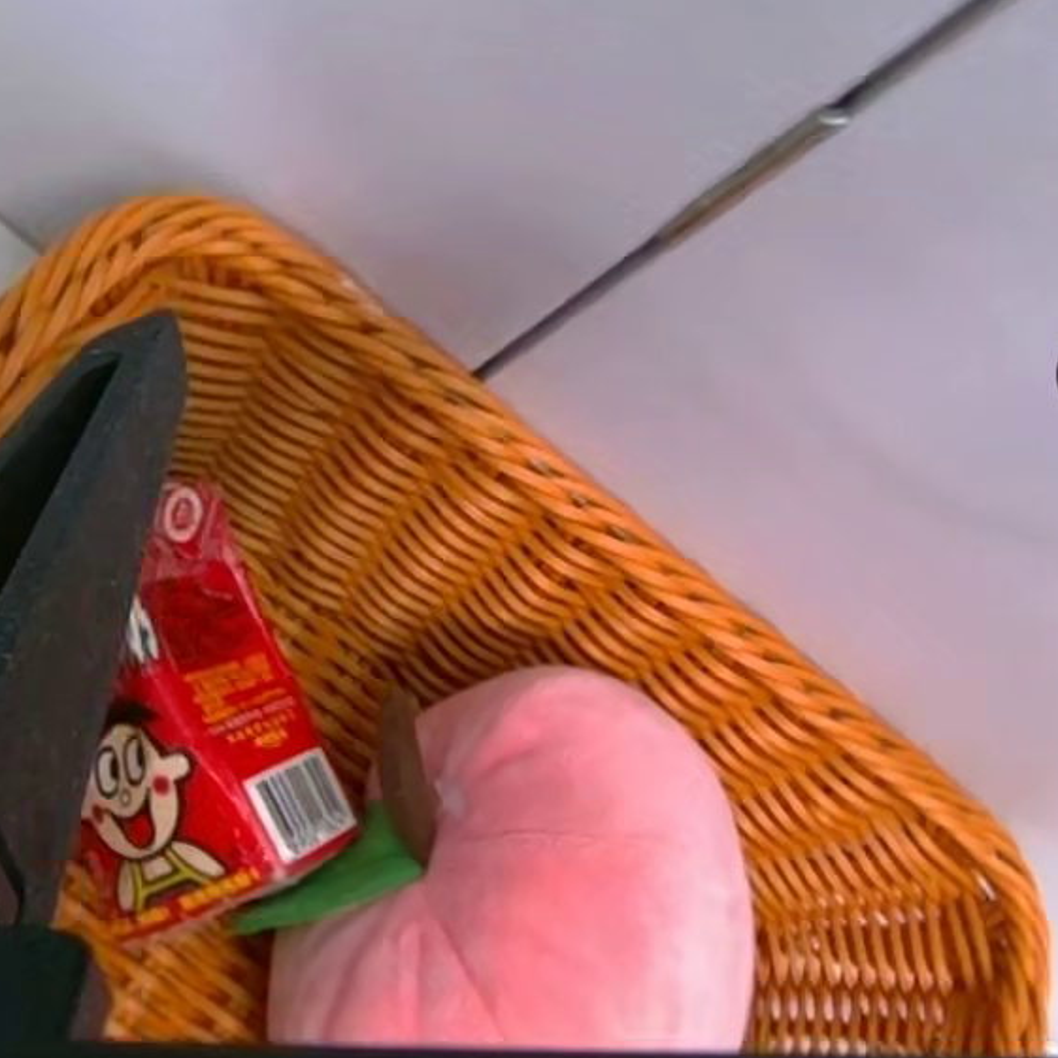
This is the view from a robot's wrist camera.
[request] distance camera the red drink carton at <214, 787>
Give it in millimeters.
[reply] 239
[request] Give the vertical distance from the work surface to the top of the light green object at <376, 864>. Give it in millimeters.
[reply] 70
